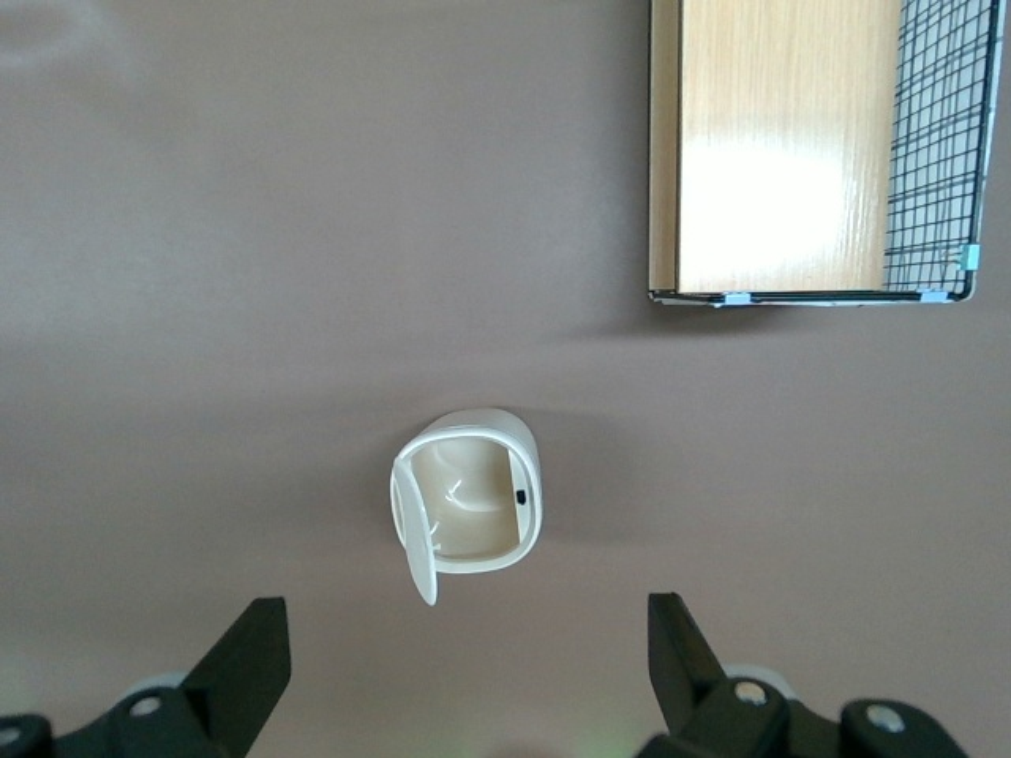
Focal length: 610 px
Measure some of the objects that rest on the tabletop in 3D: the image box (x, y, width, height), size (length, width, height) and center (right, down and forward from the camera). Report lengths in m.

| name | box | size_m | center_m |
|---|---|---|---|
| white plastic container | [390, 409, 152, 196] | [0.130, 0.129, 0.190] | [-0.032, 0.100, 0.575] |

